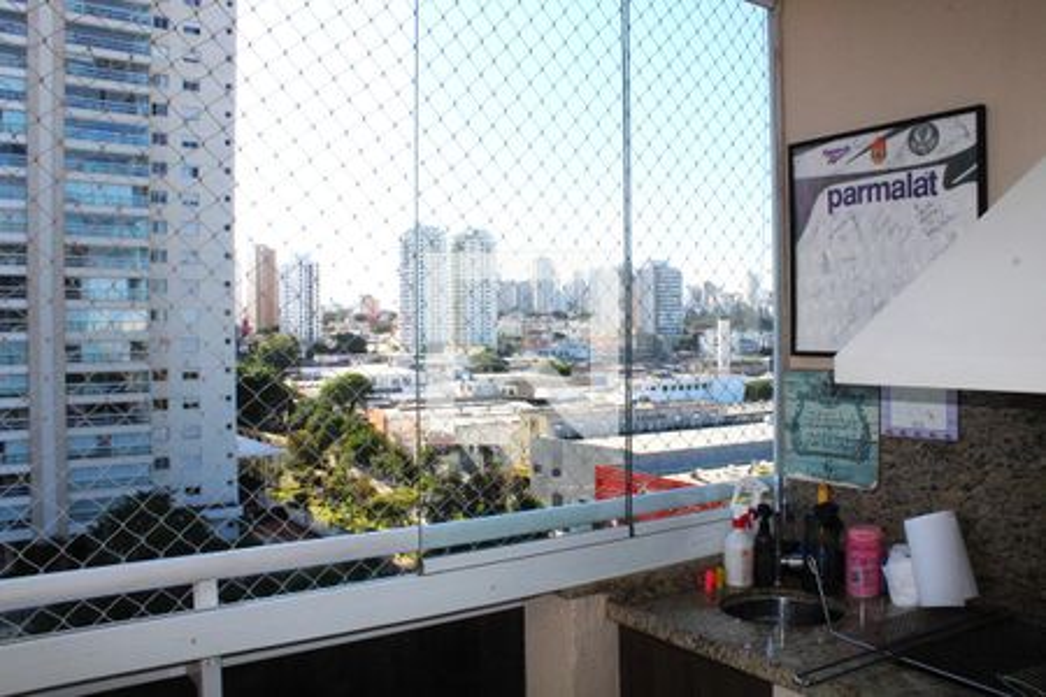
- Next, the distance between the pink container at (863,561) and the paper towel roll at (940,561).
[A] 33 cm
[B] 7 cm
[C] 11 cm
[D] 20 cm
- D
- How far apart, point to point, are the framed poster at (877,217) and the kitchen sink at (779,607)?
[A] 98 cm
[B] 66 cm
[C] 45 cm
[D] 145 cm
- A
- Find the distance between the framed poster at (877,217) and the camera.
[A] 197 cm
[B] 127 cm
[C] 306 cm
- C
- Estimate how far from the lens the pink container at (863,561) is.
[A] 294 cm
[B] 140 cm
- A
